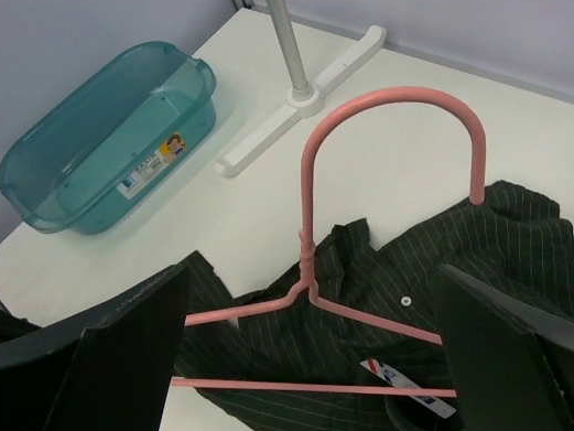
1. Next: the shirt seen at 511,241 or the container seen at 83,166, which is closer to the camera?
the shirt
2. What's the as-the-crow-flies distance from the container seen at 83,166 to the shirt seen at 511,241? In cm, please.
71 cm
